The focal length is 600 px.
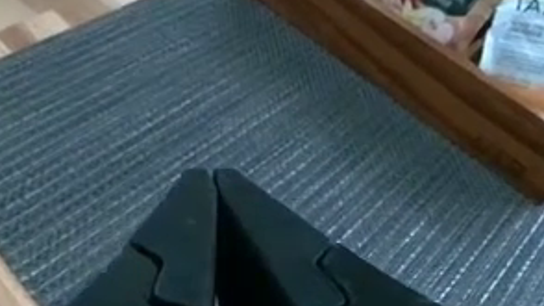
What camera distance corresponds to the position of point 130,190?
299mm

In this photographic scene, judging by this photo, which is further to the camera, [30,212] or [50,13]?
[50,13]

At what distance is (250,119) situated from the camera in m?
0.356

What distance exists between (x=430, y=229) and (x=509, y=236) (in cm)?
4.5

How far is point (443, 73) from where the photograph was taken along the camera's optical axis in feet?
1.213

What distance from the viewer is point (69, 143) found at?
30.6cm

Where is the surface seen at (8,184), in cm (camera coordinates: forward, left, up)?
(28.0, 12.8, -1.6)

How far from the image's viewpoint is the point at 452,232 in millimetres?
344

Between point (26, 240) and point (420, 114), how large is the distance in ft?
0.806

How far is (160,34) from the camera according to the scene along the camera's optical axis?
0.382 metres

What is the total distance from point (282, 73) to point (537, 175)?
15.3 cm

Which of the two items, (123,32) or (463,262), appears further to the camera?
(123,32)

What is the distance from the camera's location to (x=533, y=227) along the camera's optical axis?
1.197ft

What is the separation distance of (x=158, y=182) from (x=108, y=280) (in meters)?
0.246

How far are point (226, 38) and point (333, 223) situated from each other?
14.7cm

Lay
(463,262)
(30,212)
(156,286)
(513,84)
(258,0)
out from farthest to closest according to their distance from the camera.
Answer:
1. (258,0)
2. (513,84)
3. (463,262)
4. (30,212)
5. (156,286)

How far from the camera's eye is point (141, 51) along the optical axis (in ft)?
1.207

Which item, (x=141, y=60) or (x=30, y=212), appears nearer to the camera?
(x=30, y=212)

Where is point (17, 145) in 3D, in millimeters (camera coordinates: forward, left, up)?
(295, 130, 3)

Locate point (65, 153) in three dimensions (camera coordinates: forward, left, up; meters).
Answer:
(0.301, 0.106, 0.000)

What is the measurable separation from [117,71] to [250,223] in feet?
0.939

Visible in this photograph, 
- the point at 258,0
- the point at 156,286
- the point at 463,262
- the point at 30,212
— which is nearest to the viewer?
the point at 156,286

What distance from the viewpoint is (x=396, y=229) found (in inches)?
13.19
